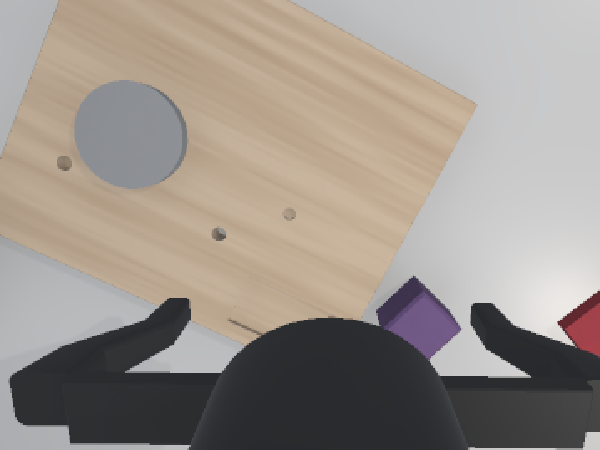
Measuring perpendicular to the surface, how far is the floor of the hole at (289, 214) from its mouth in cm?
about 0.4 cm
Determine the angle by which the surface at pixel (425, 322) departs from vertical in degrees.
about 90°
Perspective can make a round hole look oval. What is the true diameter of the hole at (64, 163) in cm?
about 0.7 cm
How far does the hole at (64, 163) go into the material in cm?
about 0.7 cm
